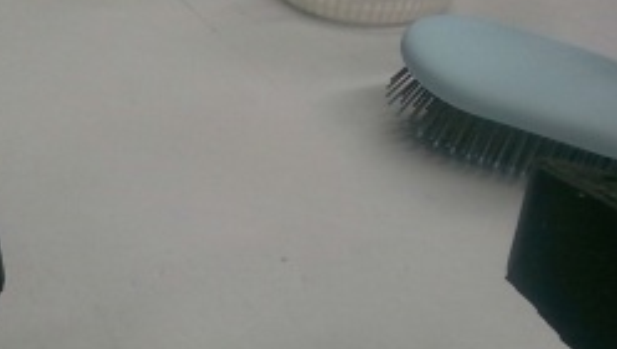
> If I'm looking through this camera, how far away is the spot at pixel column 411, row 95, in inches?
10.4in
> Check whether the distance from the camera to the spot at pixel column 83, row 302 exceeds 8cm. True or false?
true
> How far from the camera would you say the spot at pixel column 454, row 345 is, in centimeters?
17.1cm
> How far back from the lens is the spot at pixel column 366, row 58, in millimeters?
318mm
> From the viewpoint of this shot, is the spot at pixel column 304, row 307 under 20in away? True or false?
true
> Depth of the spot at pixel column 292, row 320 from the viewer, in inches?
6.6in
